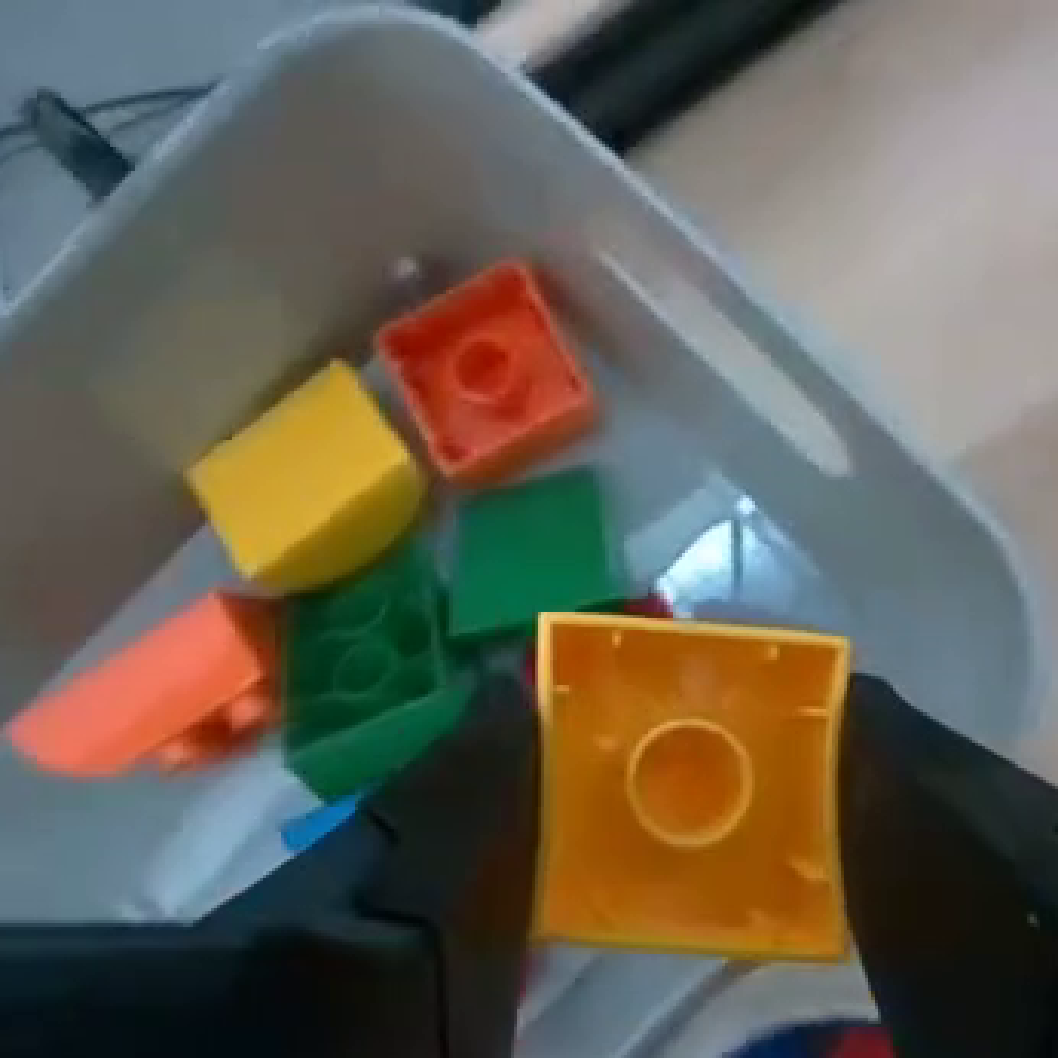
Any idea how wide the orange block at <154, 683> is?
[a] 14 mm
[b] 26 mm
b
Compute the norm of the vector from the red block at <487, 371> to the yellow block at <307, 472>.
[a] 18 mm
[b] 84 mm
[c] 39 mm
c
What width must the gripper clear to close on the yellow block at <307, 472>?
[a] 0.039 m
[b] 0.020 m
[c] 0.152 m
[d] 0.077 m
a
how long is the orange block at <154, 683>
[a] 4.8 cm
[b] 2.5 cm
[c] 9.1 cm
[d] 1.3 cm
a
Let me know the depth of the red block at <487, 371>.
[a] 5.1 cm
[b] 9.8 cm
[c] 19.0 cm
c
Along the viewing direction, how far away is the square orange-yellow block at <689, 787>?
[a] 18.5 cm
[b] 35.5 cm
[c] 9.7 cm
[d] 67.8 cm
c
